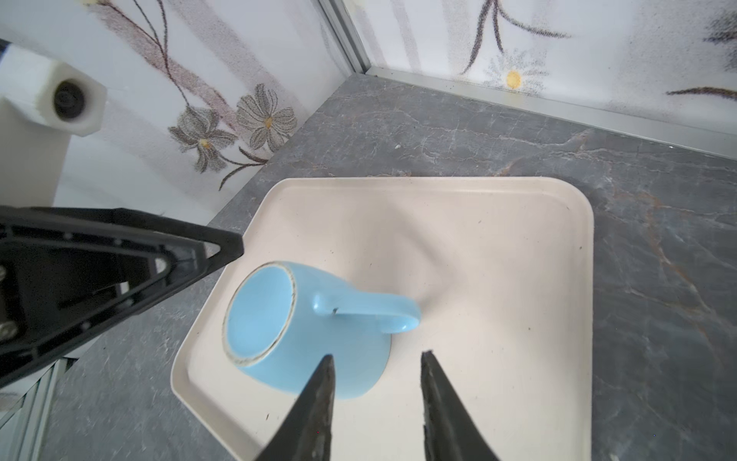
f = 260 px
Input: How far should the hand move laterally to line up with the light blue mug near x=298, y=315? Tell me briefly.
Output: About 1.7 inches to the left, I think.
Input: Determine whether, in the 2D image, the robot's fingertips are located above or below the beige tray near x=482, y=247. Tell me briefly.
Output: The robot's fingertips appear below the beige tray near x=482, y=247 in the 2D image.
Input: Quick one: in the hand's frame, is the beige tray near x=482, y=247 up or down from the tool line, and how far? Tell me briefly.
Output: Move 1.2 inches down.
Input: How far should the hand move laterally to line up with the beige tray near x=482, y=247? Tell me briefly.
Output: About 3.6 inches to the right, I think.
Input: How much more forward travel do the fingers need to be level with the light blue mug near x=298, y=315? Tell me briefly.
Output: 1.8 inches from the fingertips.
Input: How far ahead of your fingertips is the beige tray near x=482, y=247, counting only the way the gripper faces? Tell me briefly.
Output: 4.9 inches.
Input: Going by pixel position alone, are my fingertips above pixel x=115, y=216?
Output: No.
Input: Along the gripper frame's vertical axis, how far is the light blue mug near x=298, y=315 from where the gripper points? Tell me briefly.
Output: Go 0.8 inches down.
